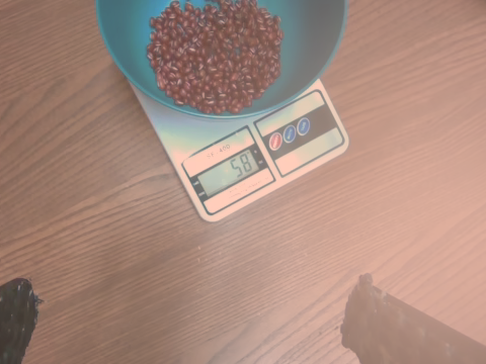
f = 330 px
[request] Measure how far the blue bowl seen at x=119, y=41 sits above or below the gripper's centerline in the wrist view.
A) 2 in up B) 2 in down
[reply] A
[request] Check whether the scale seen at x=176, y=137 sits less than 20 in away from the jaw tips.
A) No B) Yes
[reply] B
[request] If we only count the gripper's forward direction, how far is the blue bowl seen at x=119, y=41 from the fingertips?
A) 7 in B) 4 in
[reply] A
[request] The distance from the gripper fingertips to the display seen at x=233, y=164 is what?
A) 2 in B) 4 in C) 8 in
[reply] C
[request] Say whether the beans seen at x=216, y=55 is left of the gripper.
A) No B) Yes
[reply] A
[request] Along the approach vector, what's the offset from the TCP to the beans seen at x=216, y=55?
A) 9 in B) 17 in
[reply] A
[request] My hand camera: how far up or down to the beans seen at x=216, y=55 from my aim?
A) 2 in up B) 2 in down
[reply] A
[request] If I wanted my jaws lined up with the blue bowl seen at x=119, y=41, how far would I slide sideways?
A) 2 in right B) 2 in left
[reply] B
